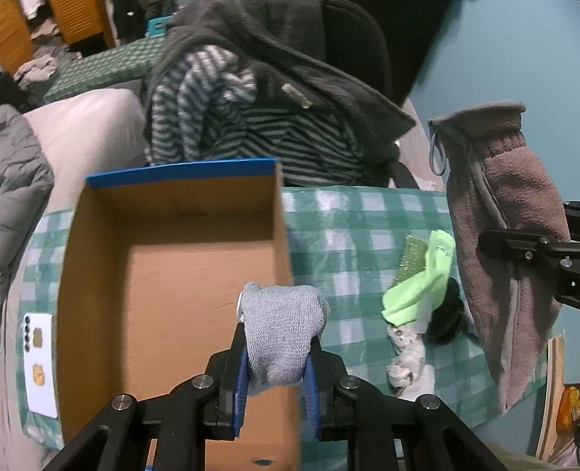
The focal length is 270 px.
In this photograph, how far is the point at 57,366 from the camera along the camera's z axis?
0.506ft

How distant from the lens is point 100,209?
26.9cm

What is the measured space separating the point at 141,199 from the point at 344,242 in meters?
0.266

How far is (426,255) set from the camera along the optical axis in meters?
0.334

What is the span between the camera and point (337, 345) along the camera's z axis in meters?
0.298

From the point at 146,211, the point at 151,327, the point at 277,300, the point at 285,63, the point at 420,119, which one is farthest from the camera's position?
the point at 420,119

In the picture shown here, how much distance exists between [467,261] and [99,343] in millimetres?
364

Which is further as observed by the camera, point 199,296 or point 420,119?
point 420,119

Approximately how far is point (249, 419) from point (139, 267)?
235mm

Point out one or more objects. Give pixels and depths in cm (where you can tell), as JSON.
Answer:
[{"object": "open cardboard box", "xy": [183, 281], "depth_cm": 30.9}, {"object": "pale patterned sock", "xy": [406, 360], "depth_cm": 26.0}, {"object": "lime green sock", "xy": [423, 281], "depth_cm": 31.2}, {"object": "mitten", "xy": [514, 192]}, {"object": "green checked cloth", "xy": [362, 228], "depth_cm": 36.5}, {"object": "grey knit sock", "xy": [282, 332], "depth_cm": 9.6}]

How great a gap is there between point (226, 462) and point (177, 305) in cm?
19.1

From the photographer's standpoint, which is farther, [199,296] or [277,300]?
[199,296]

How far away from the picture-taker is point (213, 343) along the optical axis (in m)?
0.283

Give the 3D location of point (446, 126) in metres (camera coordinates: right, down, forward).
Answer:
(0.089, -0.064, 0.125)

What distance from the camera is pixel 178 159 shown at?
0.460 metres

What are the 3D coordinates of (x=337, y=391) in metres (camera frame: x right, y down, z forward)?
(0.015, 0.048, 0.073)

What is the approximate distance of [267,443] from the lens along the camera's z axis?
24.0cm

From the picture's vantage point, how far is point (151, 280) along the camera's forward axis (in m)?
0.304
